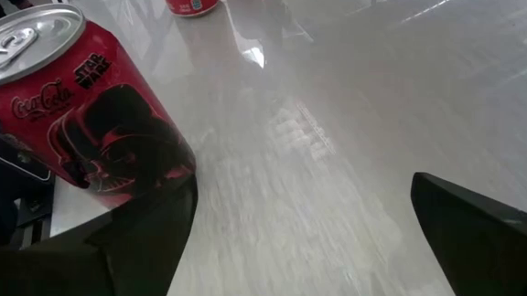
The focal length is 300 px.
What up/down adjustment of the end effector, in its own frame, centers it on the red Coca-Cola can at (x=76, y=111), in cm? up 2.4
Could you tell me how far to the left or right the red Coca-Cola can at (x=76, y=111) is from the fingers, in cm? left 9.4
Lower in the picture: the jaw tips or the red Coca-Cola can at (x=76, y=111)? The jaw tips
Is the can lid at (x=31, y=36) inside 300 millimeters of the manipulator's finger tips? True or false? True
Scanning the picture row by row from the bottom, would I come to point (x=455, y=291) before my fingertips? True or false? True
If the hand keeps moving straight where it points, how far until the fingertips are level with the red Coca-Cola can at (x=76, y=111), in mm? 20
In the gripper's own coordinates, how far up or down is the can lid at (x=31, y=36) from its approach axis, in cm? up 5.2
